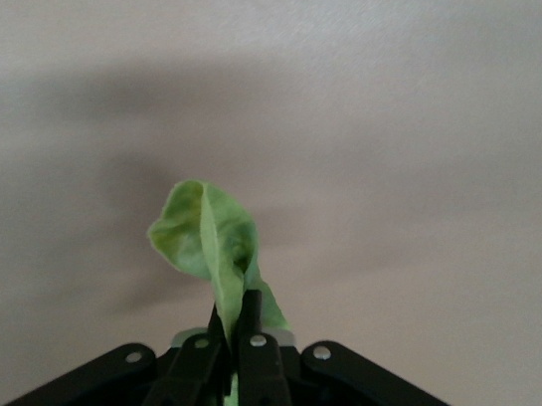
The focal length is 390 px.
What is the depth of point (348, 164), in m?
0.240
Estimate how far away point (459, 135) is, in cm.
23.9
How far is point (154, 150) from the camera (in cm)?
23.1
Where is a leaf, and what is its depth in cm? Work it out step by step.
Pixel: (204, 232)
Endpoints: (171, 192), (276, 327)
Apparent size = √((276 - 171)² + (327 - 192)²) = 171 px
True size ≈ 6.3 cm
Depth = focal length · true size / apparent size = 390 · 6.3 / 171 = 14.4 cm
